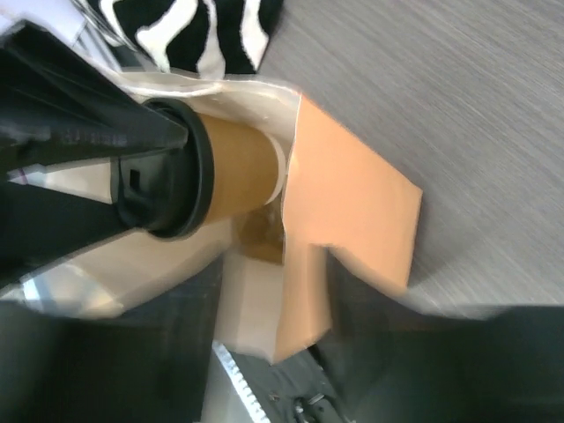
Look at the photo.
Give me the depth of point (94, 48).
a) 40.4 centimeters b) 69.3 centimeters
b)
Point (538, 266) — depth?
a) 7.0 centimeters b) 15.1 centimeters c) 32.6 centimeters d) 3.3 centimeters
c)
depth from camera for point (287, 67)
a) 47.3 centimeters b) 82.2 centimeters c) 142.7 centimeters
a)
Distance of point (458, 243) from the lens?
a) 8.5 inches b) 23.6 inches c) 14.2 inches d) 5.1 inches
c)
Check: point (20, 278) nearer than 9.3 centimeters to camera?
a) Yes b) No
b)
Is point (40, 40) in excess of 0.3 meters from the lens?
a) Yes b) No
b)
